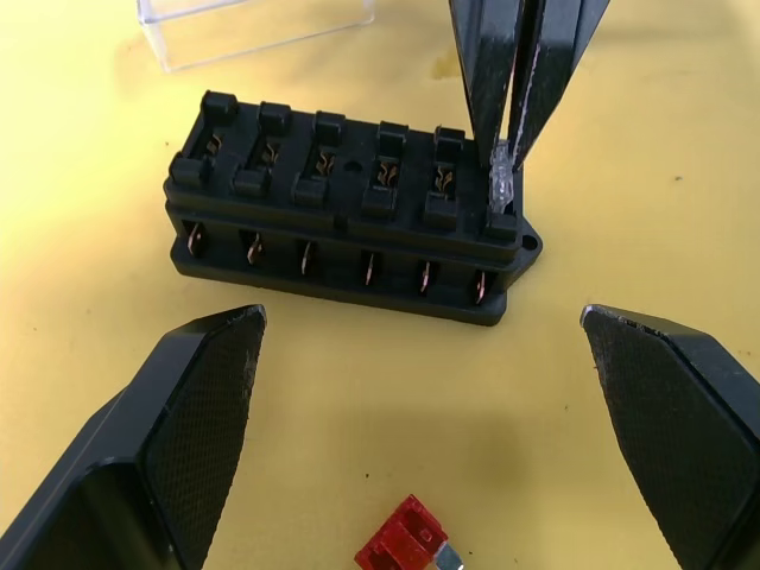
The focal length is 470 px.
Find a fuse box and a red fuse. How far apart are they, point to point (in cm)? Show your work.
Fuse box: pixel (344, 214), depth ~ 11.9 cm
Red fuse: pixel (409, 549), depth ~ 11.1 cm
Difference in the image plane ~ 8.3 cm
Depth difference = 11.9 - 11.1 = 0.8 cm
Total distance = sqrt(difference in the image plane**2 + depth difference**2) = sqrt(8.3**2 + 0.8**2) = 8.3 cm
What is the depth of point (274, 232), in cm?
12.4
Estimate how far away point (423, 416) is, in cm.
12.8
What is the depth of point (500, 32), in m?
0.099
